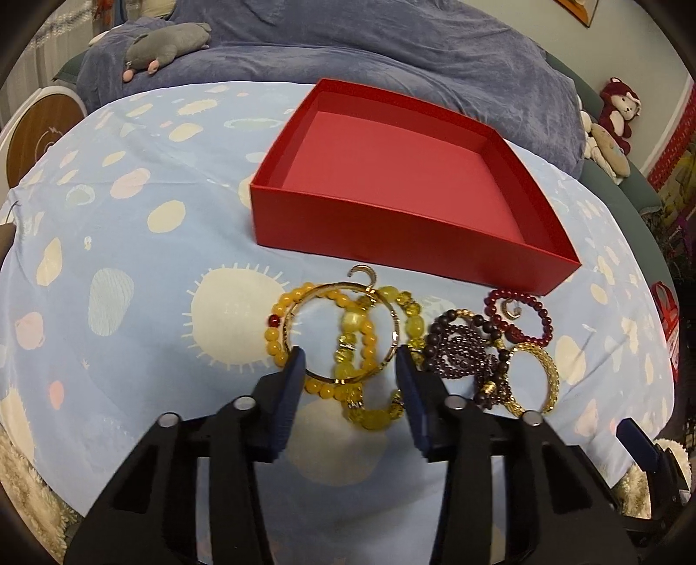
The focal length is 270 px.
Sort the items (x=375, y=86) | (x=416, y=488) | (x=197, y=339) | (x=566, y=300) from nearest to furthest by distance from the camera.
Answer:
(x=416, y=488)
(x=197, y=339)
(x=566, y=300)
(x=375, y=86)

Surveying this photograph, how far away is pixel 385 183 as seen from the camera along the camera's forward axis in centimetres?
22.6

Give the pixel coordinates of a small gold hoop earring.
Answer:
(363, 274)

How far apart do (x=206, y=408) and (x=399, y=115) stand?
357mm

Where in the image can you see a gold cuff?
(535,378)

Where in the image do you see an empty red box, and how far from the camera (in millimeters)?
(405, 174), 242 millimeters

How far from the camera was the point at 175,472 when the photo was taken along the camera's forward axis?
4.5 cm

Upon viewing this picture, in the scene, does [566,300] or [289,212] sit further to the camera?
[566,300]

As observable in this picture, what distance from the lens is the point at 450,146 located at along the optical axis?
307mm

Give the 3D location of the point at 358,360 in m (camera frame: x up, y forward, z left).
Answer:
(-0.042, 0.139, -0.005)

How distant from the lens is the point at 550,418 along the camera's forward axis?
5.19 inches

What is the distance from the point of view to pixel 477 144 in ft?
1.003

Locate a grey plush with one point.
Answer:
[170,44]

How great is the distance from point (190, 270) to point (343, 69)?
2.784 ft

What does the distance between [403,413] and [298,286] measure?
9.4cm

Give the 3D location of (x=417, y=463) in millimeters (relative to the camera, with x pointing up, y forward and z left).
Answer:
(-93, 112, -36)

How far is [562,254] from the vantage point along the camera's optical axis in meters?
0.172

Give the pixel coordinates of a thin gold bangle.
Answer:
[344,335]

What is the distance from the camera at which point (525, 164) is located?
1.200 ft

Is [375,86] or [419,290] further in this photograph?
[375,86]

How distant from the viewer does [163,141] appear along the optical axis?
220mm

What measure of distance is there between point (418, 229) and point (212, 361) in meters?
0.132

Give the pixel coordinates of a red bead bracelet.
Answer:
(522, 317)
